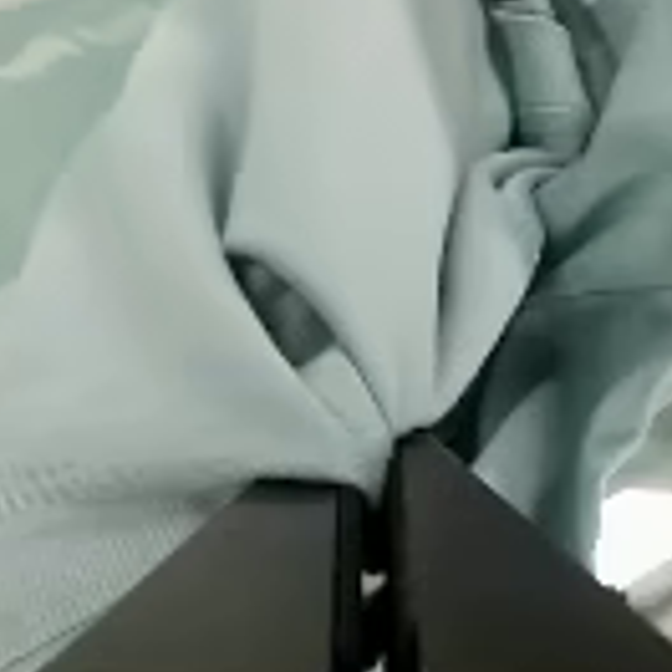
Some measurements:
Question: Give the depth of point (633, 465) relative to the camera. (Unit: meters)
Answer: Point (633, 465) sits about 0.523 meters away.

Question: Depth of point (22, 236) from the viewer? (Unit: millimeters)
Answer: Approximately 408 millimeters.

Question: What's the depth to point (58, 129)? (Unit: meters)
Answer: Maybe 0.413 meters.

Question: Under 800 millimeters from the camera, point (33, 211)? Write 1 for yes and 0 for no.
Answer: 1

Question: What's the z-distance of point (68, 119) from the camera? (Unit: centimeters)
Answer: Roughly 41.5 centimeters from the viewpoint.

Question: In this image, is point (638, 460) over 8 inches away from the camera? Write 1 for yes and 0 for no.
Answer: 1

